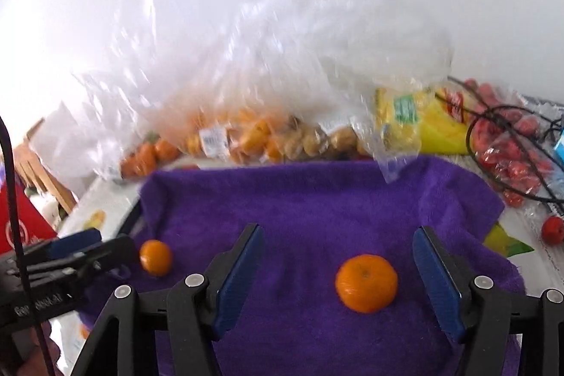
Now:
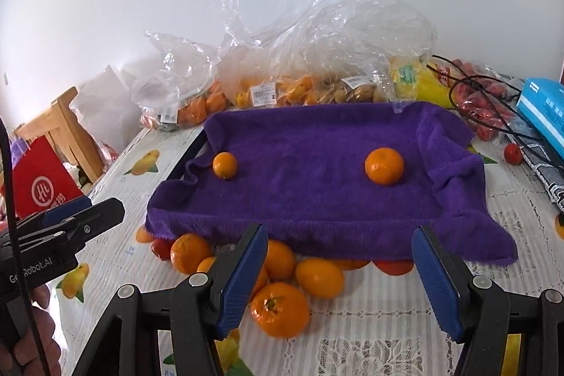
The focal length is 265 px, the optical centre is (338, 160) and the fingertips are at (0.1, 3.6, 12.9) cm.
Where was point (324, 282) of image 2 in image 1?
out of view
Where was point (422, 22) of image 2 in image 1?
[431, 37]
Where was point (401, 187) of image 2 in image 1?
[393, 312]
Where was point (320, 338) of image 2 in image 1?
out of view
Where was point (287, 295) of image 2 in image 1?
out of view
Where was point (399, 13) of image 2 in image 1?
[392, 20]
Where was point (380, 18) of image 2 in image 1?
[364, 28]
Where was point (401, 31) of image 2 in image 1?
[396, 50]
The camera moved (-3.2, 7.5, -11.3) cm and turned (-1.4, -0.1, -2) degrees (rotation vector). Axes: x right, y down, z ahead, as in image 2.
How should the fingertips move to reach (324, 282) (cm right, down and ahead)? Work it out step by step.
Match in image 1: out of view, so can't triangulate
Depth ≈ 18.5 cm
Right of the camera ≈ -1.1 cm
Down from the camera ≈ 9.2 cm
From the fingertips = (right, down, depth) - fingertips = (-1.1, 9.2, 18.5) - (0.1, 3.6, 12.9) = (-1.2, 5.6, 5.6) cm
Between the fingers? no
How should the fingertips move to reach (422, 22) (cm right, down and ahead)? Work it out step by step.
Match in image 1: (431, 37)
Lens distortion: too large to triangulate
Depth ≈ 24.6 cm
Right of the camera ≈ 9.0 cm
Down from the camera ≈ -14.7 cm
From the fingertips = (right, down, depth) - fingertips = (9.0, -14.7, 24.6) - (0.1, 3.6, 12.9) = (8.9, -18.3, 11.7) cm
Between the fingers? no
